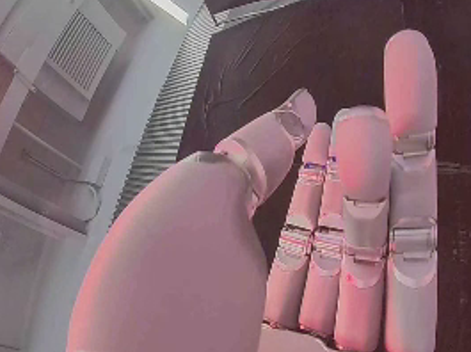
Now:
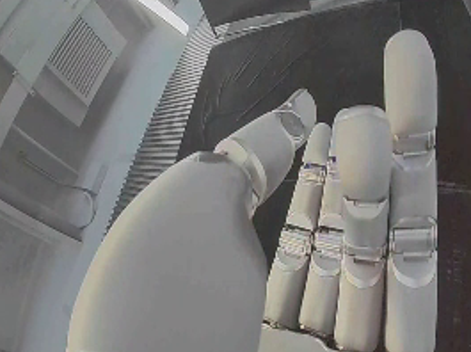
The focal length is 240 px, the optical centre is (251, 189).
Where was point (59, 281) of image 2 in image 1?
[66, 275]
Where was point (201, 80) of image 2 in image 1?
[202, 69]
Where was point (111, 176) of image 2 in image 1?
[114, 169]
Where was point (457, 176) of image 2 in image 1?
[461, 157]
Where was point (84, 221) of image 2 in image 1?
[89, 214]
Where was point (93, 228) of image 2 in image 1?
[98, 220]
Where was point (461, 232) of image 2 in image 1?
[466, 212]
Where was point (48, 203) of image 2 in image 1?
[53, 198]
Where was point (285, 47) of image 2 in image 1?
[286, 31]
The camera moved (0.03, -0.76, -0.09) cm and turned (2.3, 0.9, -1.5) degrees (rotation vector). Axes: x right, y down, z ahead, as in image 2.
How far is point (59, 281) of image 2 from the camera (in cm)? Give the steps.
Same point in image 1: (66, 275)
Lens distortion: too large to triangulate
Depth by eye: about 116.3 cm
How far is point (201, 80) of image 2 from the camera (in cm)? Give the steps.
Same point in image 1: (202, 69)
Lens distortion: too large to triangulate
Depth by eye: about 125.8 cm
